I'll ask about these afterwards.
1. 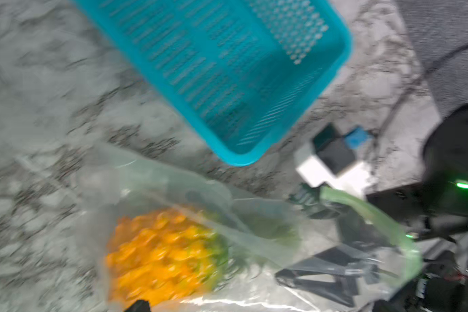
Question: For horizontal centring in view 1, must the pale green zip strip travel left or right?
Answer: left

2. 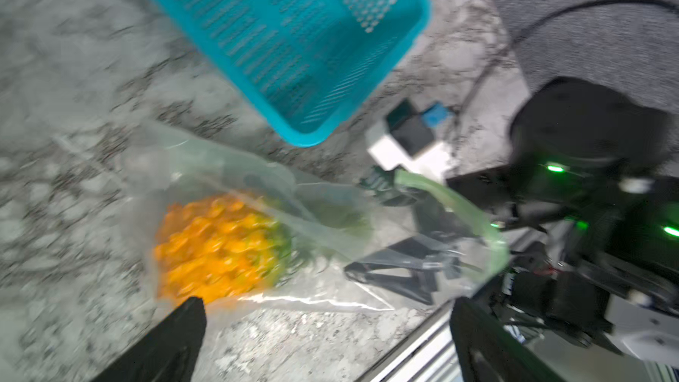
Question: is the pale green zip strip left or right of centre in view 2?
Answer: right

